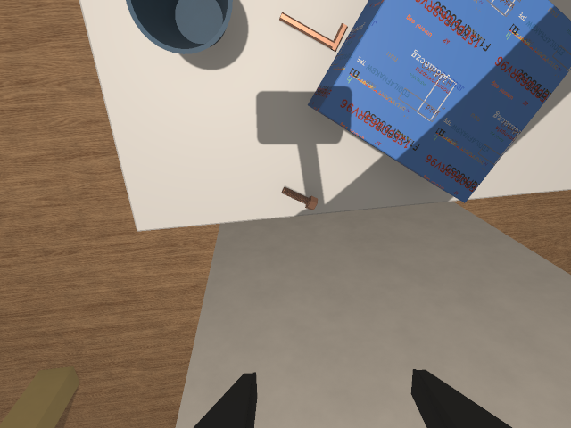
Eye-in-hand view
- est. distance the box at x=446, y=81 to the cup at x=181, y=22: 22 centimetres.
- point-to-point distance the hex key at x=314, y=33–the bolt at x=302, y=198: 15 centimetres.
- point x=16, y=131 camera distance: 119 centimetres.
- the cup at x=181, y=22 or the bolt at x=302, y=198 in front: The cup.
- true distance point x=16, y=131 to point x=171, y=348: 106 centimetres.
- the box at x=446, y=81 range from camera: 28 centimetres.
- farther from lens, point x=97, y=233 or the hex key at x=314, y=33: Point x=97, y=233.
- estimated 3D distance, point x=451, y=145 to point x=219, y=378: 46 centimetres.
